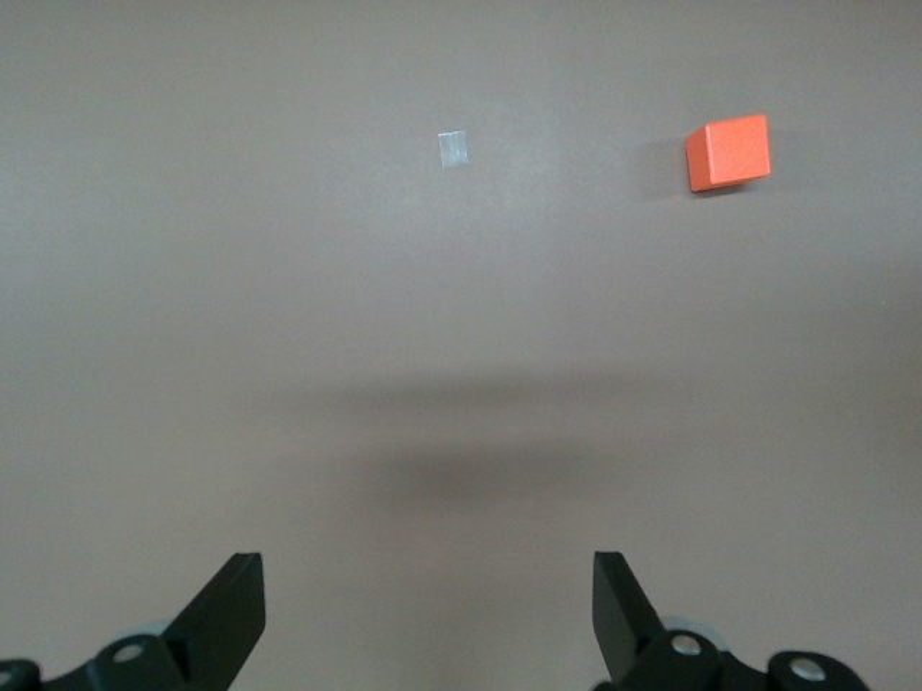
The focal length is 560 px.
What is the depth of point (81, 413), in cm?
55.8
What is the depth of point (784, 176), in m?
0.497
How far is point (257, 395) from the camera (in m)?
0.547
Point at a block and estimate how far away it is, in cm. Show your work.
Position in the image: (728, 154)
Edges: (722, 120), (734, 185)
Size in pixels = √((734 - 722)² + (185 - 120)²) = 66 px
Physical size ≈ 5.3 cm
Distance from the camera = focal length · physical size / size in pixels = 560 · 5.3 / 66 = 45.0 cm
